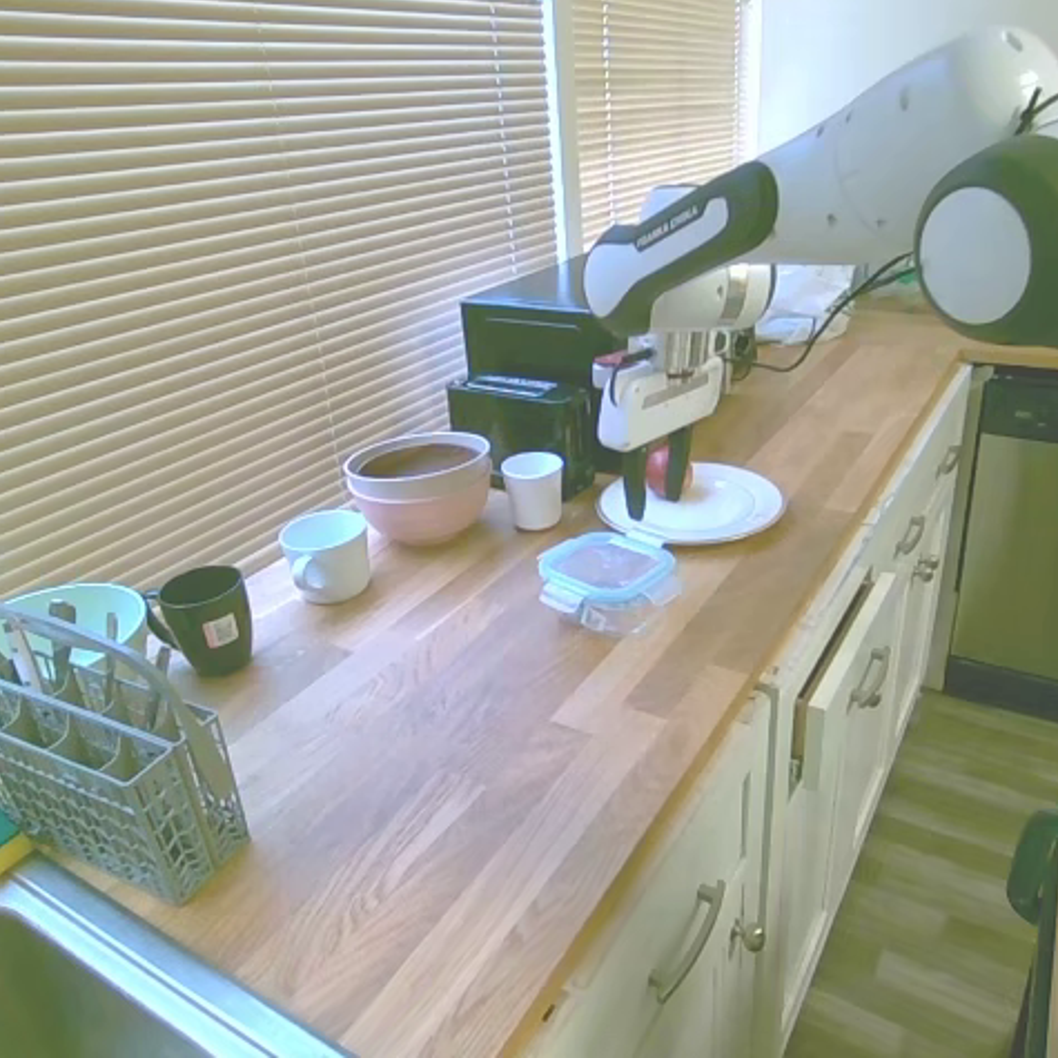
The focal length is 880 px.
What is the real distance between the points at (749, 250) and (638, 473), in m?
0.355
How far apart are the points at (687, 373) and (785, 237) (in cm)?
31.6
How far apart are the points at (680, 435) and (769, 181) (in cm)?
41.3
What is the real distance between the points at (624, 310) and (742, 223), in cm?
16.0
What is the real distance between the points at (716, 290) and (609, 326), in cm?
9.9
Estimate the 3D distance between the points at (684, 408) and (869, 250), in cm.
38.1
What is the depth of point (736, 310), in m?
0.797
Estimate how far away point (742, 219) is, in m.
0.618
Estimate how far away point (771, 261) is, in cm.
64.5
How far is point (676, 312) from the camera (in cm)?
77.6
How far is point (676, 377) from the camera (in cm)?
91.9
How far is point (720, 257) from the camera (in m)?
0.649
